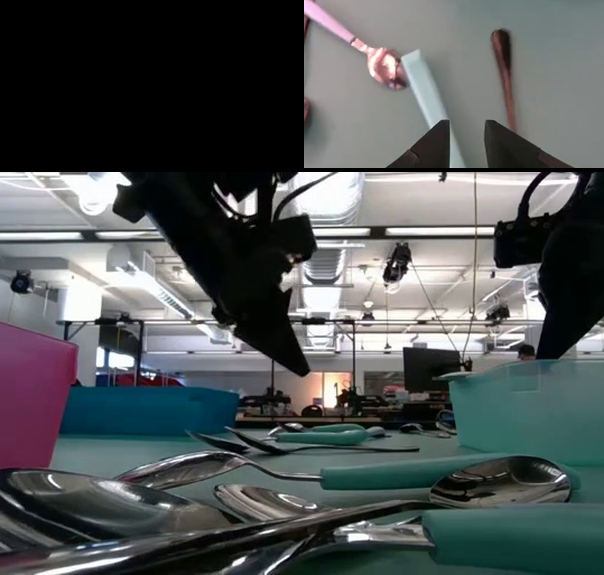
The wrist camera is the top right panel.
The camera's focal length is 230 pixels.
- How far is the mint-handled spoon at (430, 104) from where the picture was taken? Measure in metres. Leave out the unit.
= 0.177
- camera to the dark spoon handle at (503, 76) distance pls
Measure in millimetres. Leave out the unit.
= 184
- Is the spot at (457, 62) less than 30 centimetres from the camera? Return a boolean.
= true
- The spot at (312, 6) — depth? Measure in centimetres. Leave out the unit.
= 22.4
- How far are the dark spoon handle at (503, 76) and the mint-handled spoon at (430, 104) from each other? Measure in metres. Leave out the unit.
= 0.061
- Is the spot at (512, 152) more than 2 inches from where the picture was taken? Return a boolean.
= true
